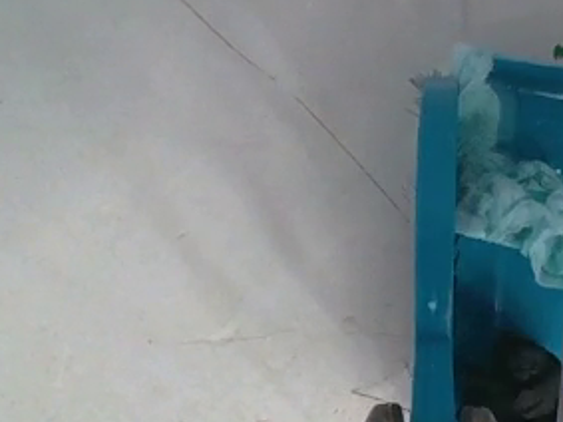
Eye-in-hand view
<question>From this vantage point, how far off is point (217, 116)?
A: 25.0 centimetres
B: 10.1 centimetres
C: 15.9 centimetres</question>
<answer>A</answer>
<question>Is point (255, 28) nearer than 10 centimetres to the camera or not?
A: No
B: Yes</question>
<answer>A</answer>
<question>What's the camera depth reading for point (299, 315)?
A: 117.7 centimetres
B: 12.1 centimetres
C: 25.8 centimetres
D: 55.1 centimetres</question>
<answer>C</answer>
<question>distance from camera to point (199, 335)?
A: 12.8 centimetres
B: 26.0 centimetres</question>
<answer>B</answer>
<question>How far is point (536, 38) from where the picture was taken?
A: 49.6 centimetres
B: 24.5 centimetres</question>
<answer>B</answer>
<question>Camera distance of point (251, 369)?
A: 7.9 centimetres
B: 17.5 centimetres
C: 26.1 centimetres
D: 11.8 centimetres</question>
<answer>C</answer>
<question>Looking at this photo, what's the depth of point (369, 90)?
A: 24.8 centimetres
B: 49.2 centimetres</question>
<answer>A</answer>
